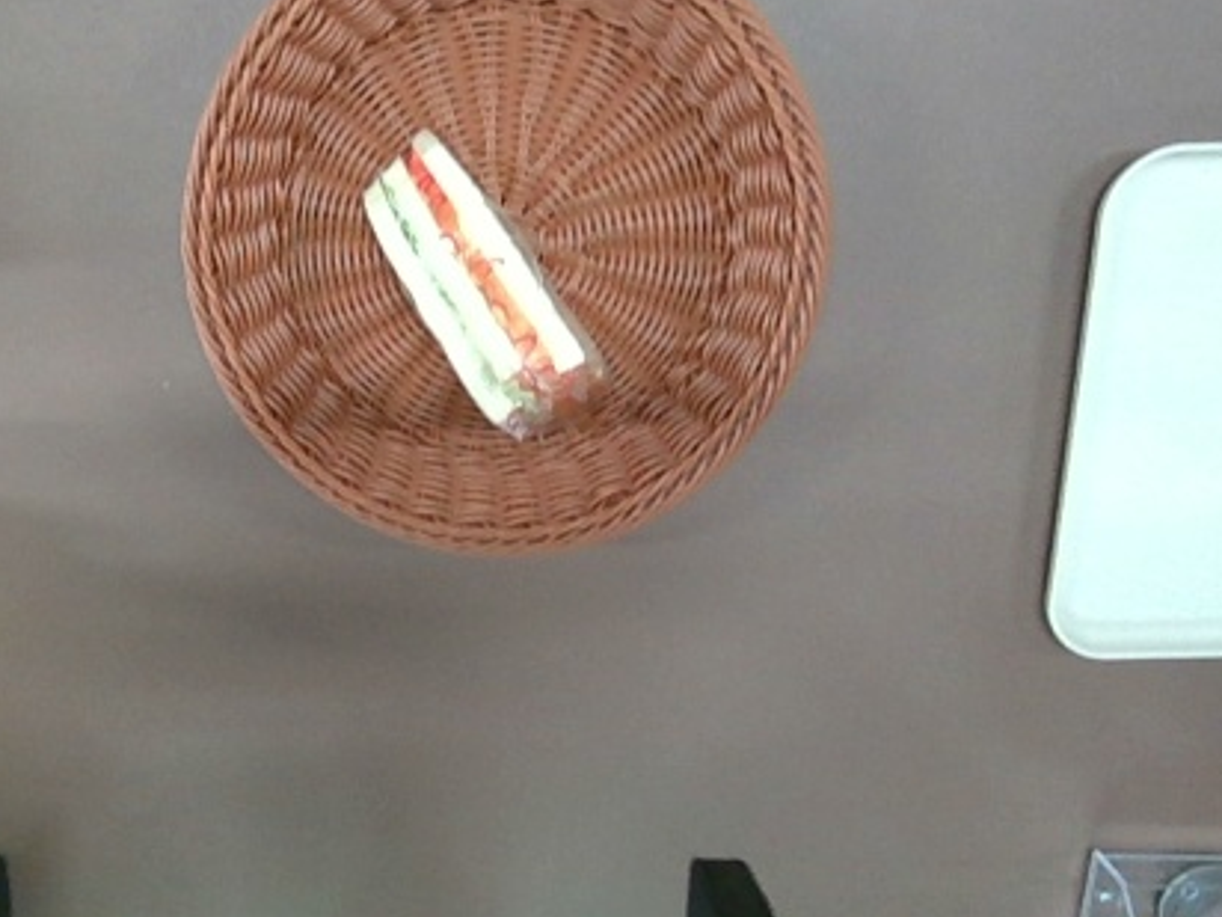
> How wide is the sandwich where the fingers would close on it?
(A) 7.5 cm (B) 5.4 cm (C) 10.5 cm
(B)
> i need the depth for the basket
(A) 28.3 cm (B) 52.4 cm
(B)
